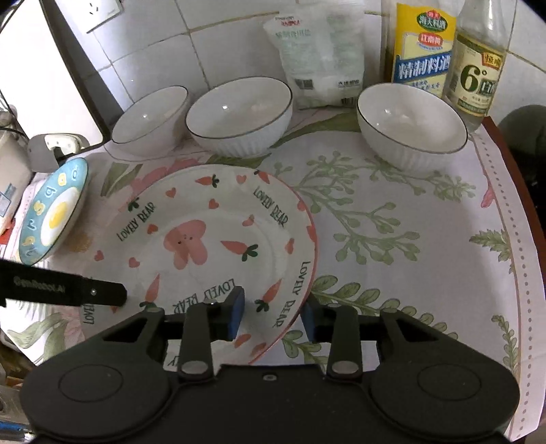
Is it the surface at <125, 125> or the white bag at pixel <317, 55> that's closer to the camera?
That's the white bag at pixel <317, 55>.
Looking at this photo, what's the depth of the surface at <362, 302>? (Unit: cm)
19.2 cm from the camera.
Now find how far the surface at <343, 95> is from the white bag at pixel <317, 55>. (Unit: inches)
It comes to 2.5 in.
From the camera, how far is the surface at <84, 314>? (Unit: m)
The surface at <84, 314> sits about 0.150 m away.
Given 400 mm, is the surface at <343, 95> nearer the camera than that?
yep
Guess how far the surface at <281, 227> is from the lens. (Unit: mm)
The depth is 186 mm.
